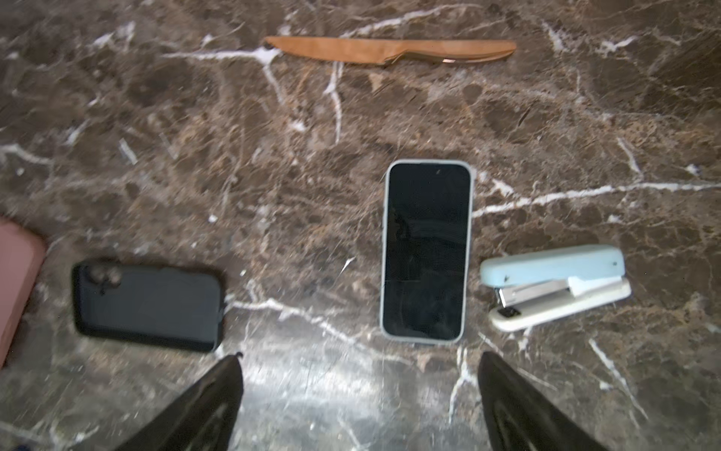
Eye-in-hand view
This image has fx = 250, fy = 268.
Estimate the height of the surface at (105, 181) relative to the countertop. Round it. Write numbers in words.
zero inches

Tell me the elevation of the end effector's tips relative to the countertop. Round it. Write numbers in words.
six inches

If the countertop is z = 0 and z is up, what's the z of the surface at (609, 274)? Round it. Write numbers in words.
one inch

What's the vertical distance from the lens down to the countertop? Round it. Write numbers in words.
nine inches

